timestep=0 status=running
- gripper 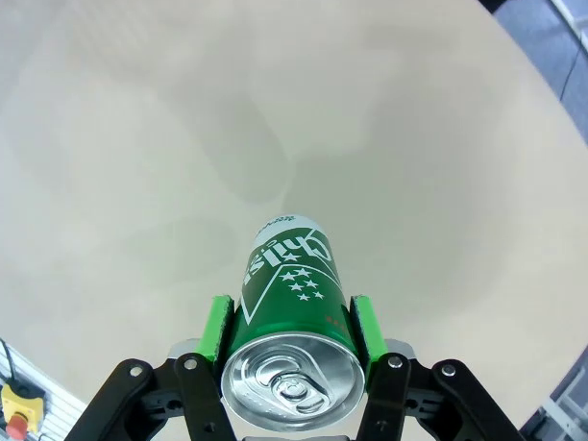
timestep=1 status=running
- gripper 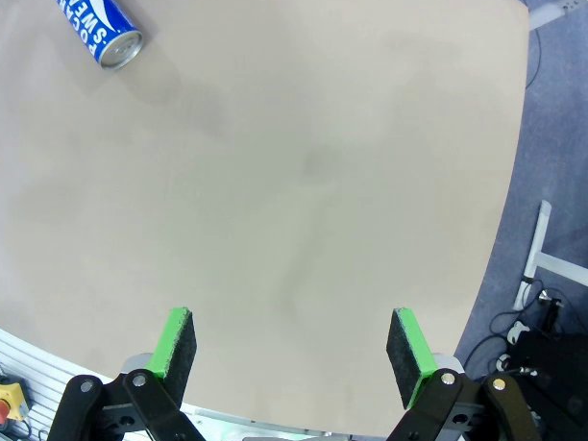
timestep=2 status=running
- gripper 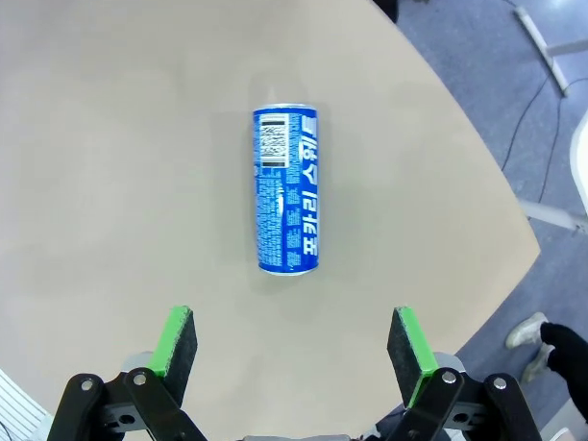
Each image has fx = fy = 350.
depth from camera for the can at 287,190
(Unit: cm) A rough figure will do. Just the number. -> 26
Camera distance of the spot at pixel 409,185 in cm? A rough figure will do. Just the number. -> 33
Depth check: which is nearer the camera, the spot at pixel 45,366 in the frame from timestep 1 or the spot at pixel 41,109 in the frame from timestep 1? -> spot at pixel 41,109 in the frame from timestep 1
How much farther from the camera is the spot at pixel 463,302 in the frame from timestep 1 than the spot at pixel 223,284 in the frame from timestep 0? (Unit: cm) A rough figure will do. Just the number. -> 7
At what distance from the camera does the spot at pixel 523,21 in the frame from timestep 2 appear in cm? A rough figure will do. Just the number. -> 118
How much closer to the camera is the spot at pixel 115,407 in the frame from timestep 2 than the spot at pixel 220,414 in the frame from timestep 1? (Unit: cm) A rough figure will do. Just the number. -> 29
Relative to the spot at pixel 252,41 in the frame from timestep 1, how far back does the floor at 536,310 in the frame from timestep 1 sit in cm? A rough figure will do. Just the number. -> 99
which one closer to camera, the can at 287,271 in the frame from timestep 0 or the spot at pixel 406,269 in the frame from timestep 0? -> can at 287,271 in the frame from timestep 0
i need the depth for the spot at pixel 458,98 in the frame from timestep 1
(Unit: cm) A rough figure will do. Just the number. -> 33
